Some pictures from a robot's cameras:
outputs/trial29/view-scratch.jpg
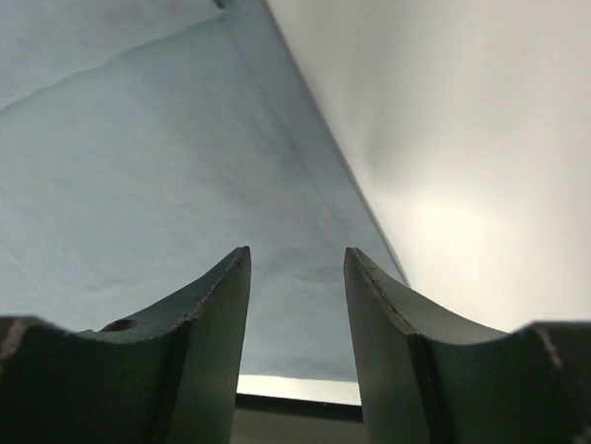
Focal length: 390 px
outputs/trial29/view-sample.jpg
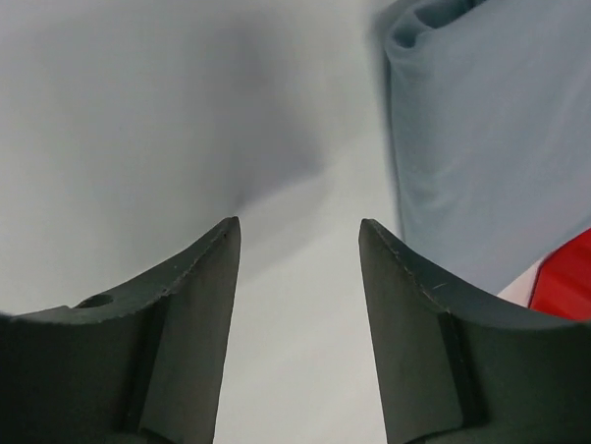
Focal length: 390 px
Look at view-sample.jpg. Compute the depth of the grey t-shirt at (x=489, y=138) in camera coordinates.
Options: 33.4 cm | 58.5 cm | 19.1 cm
19.1 cm

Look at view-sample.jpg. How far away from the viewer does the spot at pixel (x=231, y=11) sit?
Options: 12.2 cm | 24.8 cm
12.2 cm

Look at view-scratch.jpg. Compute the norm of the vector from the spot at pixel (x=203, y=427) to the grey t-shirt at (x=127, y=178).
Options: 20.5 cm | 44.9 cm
20.5 cm

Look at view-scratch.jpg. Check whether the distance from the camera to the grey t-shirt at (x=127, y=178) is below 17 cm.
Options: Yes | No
No

